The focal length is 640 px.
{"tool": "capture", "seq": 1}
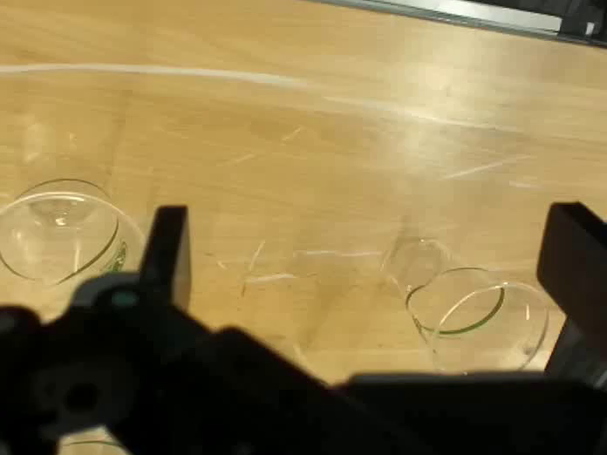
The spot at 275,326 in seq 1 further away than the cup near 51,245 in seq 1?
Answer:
yes
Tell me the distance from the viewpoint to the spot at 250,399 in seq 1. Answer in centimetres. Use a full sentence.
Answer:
The estimated depth of the spot at 250,399 in seq 1 from the camera is 8.5 centimetres.
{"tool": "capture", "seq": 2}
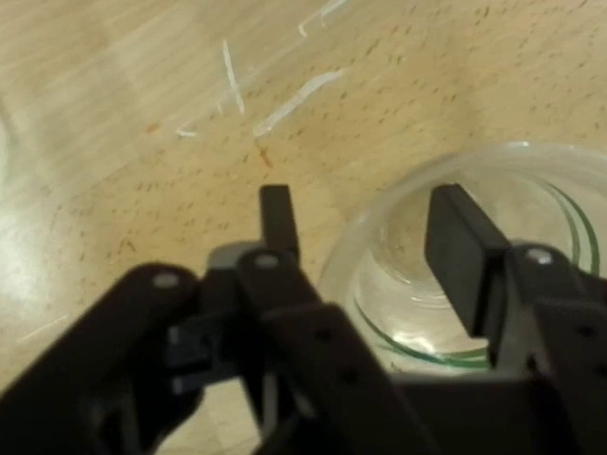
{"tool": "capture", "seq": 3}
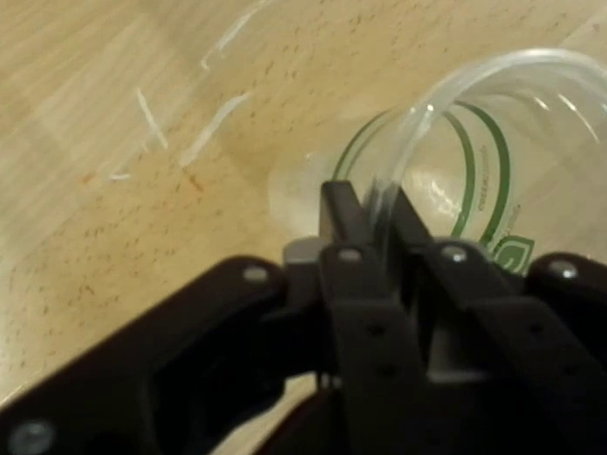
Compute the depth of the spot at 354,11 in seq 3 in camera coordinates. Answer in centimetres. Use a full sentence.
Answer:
Looking through the camera, the spot at 354,11 in seq 3 is about 27.0 centimetres away.
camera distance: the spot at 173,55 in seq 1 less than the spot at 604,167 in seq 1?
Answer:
yes
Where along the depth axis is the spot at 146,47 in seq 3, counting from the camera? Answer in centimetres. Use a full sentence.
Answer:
The camera sees the spot at 146,47 in seq 3 at a depth of 26.0 centimetres.
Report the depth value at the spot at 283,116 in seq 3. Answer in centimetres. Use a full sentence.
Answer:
The distance from the camera to the spot at 283,116 in seq 3 is 27.6 centimetres.
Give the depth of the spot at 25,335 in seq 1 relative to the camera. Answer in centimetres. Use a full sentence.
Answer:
The camera is separated from the spot at 25,335 in seq 1 by 10.2 centimetres.
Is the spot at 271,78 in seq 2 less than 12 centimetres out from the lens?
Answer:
no
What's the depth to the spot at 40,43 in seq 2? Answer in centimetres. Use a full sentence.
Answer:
The spot at 40,43 in seq 2 sits 24.0 centimetres from the camera.
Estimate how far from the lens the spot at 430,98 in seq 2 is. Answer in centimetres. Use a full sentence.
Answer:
The spot at 430,98 in seq 2 sits 24.5 centimetres from the camera.
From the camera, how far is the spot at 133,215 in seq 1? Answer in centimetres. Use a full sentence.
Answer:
The depth of the spot at 133,215 in seq 1 is 45.4 centimetres.
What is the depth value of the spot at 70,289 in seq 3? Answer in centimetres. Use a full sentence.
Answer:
Seen from the camera, the spot at 70,289 in seq 3 lies at a depth of 28.1 centimetres.
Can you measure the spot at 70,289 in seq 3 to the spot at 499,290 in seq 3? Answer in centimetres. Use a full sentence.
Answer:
The actual distance between the spot at 70,289 in seq 3 and the spot at 499,290 in seq 3 is close to 21.3 centimetres.
